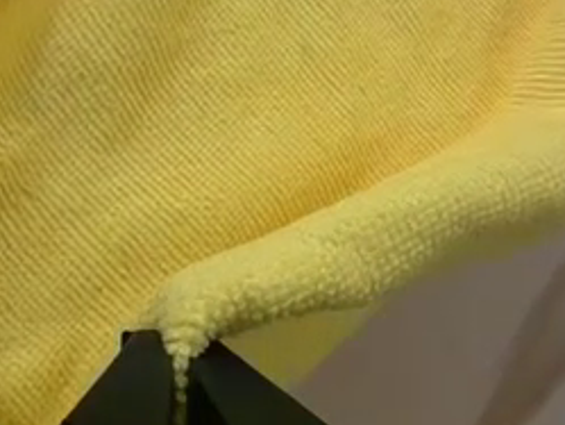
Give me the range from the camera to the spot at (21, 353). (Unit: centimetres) Around 14.5 centimetres
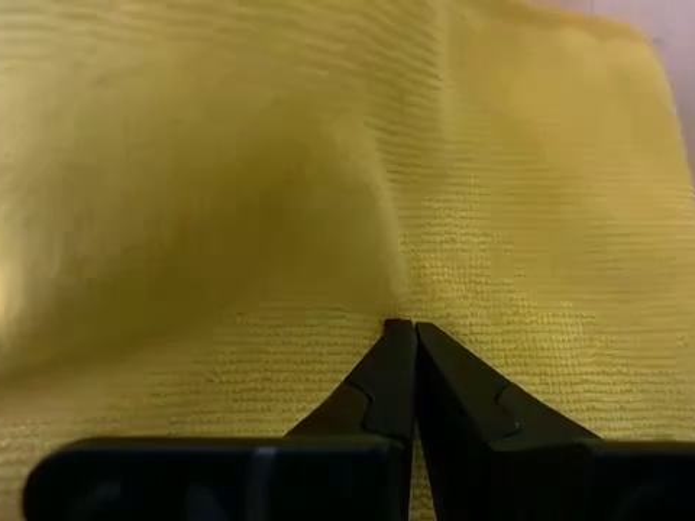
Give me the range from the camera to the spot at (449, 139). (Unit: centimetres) Around 11.6 centimetres
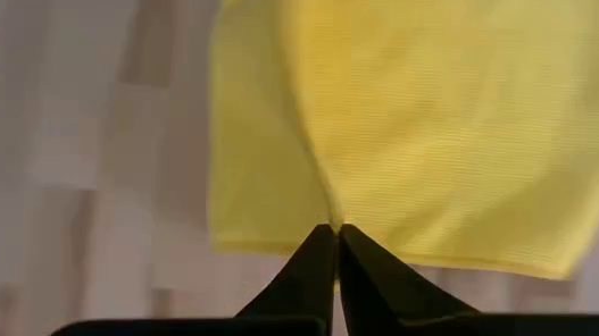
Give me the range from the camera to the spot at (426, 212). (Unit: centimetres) Around 21.6 centimetres
